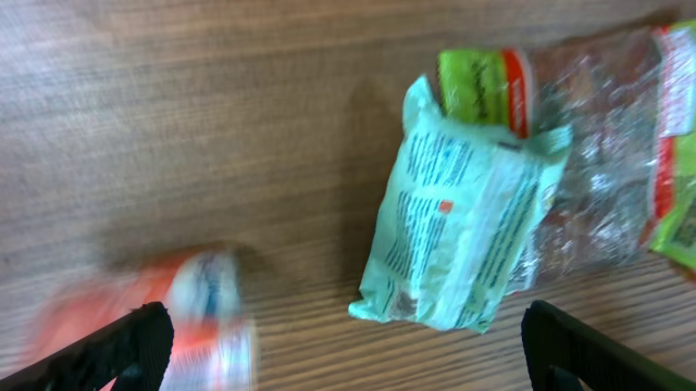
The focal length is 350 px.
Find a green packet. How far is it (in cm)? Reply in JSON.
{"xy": [474, 178], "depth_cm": 14.5}
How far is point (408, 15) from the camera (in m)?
0.157
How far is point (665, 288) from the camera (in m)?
0.253
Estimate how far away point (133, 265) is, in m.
0.167
